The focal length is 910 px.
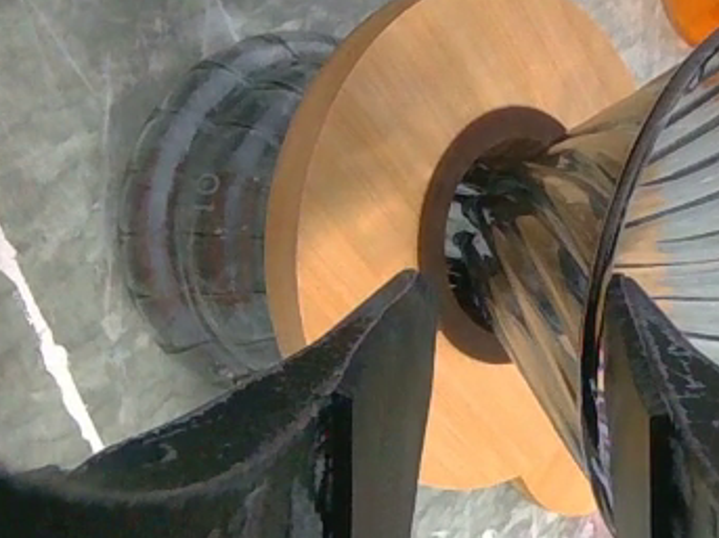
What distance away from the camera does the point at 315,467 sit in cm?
8.1

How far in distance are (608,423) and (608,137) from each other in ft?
0.202

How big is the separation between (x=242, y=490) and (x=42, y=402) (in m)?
0.215

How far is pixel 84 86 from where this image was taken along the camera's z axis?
259 millimetres

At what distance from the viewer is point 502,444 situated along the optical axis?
8.65 inches

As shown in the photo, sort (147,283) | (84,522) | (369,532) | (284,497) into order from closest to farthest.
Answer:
(84,522), (284,497), (369,532), (147,283)

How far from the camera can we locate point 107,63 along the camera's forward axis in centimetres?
26.1

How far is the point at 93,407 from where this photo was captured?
27.5 cm

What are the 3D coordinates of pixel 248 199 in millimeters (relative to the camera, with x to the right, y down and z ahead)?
(-26, -17, 233)

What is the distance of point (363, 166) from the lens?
0.184 metres

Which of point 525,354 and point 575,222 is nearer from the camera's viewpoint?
point 575,222

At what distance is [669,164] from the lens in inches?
6.58

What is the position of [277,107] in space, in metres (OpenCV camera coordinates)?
(-0.020, -0.041, 0.237)

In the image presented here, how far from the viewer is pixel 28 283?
0.259 meters

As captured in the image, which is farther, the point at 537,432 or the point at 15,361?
the point at 15,361

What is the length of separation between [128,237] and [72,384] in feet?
0.150

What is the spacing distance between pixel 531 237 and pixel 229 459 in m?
0.105

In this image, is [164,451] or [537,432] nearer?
[164,451]

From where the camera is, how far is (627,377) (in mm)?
100

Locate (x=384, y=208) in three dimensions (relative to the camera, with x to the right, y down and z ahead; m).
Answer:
(0.006, -0.013, 0.188)

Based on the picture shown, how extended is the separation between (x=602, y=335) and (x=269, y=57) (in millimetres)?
160

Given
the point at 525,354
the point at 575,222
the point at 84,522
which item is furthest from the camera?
the point at 525,354

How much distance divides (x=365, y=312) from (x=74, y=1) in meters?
0.170
